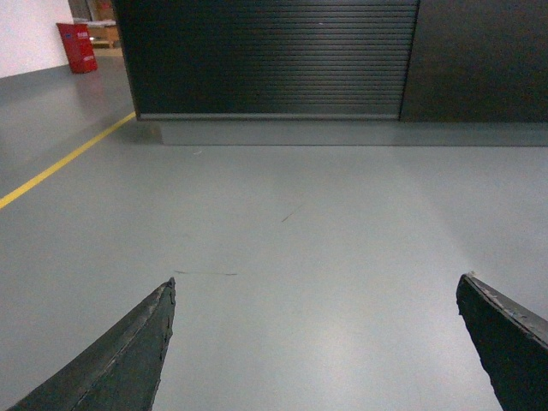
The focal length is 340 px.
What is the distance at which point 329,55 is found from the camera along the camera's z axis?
5.025 feet

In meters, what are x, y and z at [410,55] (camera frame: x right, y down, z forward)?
(0.575, -0.697, 1.517)

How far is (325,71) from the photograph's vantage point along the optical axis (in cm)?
156.4

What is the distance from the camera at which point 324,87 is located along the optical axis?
1.60 meters

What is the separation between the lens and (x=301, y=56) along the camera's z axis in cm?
154.0

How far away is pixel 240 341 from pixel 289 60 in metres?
1.25

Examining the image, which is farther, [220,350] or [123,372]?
[220,350]

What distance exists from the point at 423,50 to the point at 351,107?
38.4cm

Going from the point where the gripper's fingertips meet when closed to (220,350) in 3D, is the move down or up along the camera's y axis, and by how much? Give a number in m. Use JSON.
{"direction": "down", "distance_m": 0.282}

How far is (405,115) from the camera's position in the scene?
5.398ft

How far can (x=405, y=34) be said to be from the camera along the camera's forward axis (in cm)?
148.1

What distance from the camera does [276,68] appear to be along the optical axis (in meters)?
1.57

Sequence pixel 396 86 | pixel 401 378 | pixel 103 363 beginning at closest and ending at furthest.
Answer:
1. pixel 103 363
2. pixel 401 378
3. pixel 396 86

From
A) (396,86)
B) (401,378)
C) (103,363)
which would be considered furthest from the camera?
(396,86)

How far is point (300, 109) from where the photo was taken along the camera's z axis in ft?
5.41

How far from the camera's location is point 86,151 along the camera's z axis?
1826 millimetres

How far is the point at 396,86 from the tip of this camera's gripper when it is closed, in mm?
1690

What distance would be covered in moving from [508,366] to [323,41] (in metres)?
1.64

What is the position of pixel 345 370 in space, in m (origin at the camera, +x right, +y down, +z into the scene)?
(0.135, 0.331, 0.716)

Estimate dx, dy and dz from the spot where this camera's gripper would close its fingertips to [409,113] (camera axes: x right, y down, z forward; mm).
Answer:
(607, -496, 1538)

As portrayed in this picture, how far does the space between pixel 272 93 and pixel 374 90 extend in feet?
1.56

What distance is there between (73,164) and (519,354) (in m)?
1.93

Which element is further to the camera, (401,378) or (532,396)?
(401,378)

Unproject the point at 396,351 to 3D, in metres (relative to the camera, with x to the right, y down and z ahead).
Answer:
(0.253, 0.307, 0.753)

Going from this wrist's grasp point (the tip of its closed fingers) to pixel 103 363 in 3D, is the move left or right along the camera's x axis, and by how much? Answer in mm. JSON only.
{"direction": "left", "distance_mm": 46}

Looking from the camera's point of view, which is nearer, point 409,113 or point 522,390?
point 522,390

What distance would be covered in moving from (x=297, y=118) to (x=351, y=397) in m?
1.30
